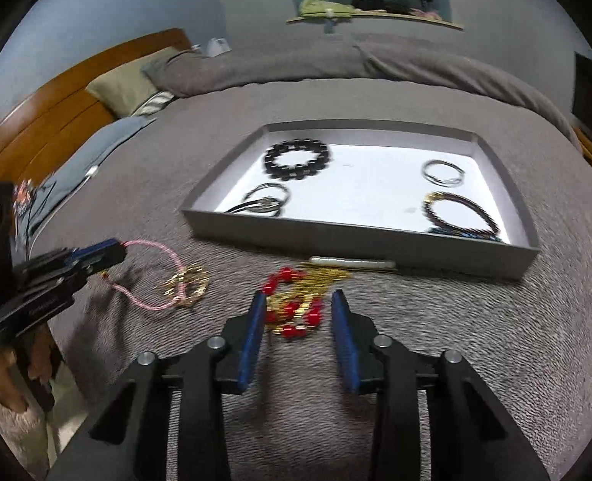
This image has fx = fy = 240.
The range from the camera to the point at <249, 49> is 1.003 meters.
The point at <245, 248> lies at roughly 0.189 meters from the camera.
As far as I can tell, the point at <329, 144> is 0.291 meters from the camera.
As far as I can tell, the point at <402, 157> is 0.245 meters from the camera.
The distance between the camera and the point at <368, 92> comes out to 0.464 meters.
